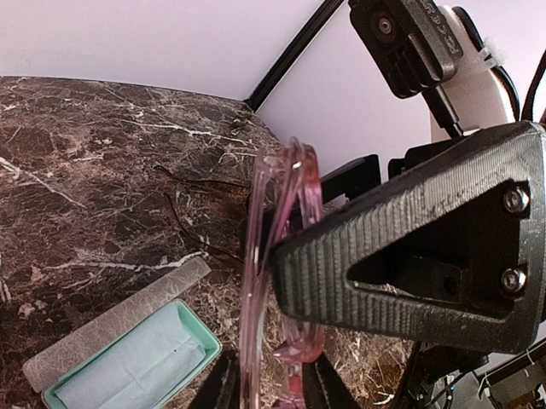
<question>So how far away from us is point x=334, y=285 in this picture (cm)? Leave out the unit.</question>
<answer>6.1</answer>
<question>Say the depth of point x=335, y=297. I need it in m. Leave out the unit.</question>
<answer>0.061</answer>
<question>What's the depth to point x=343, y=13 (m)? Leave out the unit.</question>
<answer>0.644</answer>
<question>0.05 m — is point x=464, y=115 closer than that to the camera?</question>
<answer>no</answer>
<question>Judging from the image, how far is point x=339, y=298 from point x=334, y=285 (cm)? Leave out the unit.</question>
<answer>0.3</answer>
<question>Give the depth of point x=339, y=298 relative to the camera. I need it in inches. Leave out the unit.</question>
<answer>2.4</answer>
